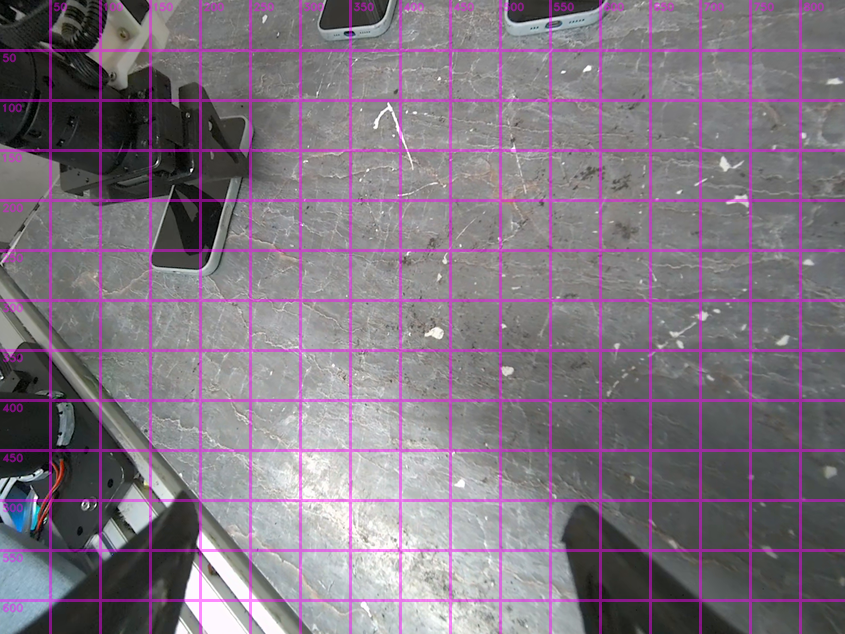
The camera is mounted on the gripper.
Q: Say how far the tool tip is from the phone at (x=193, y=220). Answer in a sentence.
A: The phone at (x=193, y=220) is located 0.328 m from the end effector's fingertips.
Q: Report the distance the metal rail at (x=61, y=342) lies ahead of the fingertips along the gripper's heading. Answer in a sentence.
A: Along where the gripper points, the separation between its tips and the metal rail at (x=61, y=342) is 0.260 m.
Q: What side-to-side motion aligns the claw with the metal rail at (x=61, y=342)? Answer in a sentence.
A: The left/right gap between the gripper fingers and the metal rail at (x=61, y=342) measures 0.315 m left.
